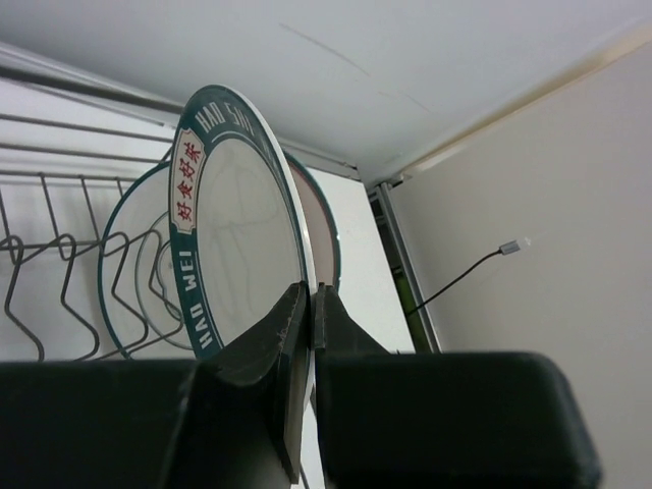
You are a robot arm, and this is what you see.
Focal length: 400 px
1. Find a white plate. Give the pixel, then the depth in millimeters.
246,246, 191 millimeters
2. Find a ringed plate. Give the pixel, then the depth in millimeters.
127,280, 324 millimeters
